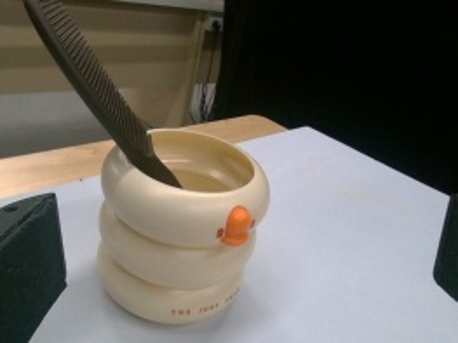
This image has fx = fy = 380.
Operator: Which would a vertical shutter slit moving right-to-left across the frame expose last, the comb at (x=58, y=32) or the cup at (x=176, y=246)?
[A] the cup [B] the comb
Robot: [B] the comb
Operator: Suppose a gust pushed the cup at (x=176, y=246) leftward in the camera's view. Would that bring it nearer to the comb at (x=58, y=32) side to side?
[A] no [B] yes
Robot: [B] yes
